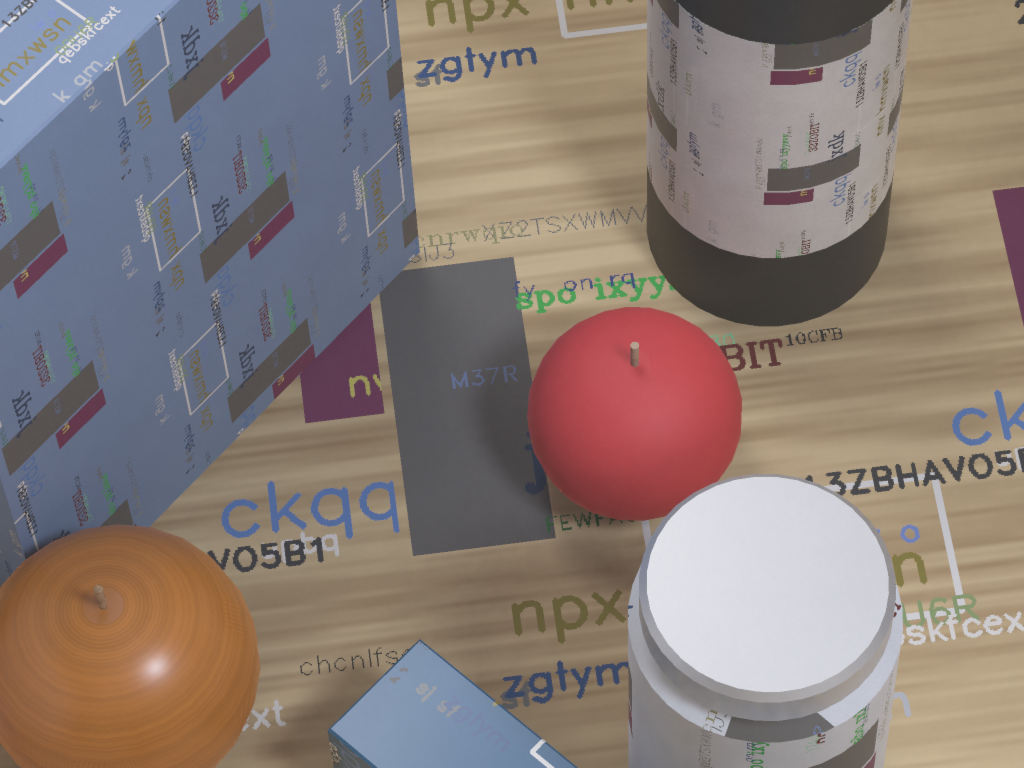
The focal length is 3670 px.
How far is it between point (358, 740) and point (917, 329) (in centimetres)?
23.4

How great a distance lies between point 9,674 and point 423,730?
0.381 ft

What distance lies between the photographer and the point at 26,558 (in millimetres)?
1055

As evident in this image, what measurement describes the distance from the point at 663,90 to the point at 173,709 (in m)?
0.229

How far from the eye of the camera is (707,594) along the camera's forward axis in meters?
0.945

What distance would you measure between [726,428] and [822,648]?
0.150 meters

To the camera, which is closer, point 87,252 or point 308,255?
point 87,252

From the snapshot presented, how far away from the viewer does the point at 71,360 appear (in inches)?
39.65

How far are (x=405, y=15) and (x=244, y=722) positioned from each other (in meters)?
0.275

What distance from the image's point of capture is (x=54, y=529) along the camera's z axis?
1.059 meters

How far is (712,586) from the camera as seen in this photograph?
0.946 m

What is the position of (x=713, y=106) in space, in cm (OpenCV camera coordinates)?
(5.7, -7.9, 104.7)

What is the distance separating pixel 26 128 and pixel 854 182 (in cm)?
27.6

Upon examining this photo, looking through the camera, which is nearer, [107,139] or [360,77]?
[107,139]

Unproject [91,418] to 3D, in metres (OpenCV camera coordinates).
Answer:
(-0.119, 0.010, 1.037)

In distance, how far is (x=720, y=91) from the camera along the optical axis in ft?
3.407

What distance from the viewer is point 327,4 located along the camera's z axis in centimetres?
100.9

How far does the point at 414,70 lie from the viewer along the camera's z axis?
3.916ft

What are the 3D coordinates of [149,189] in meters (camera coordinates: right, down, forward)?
(-0.097, -0.052, 0.987)

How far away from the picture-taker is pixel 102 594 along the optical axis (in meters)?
1.008
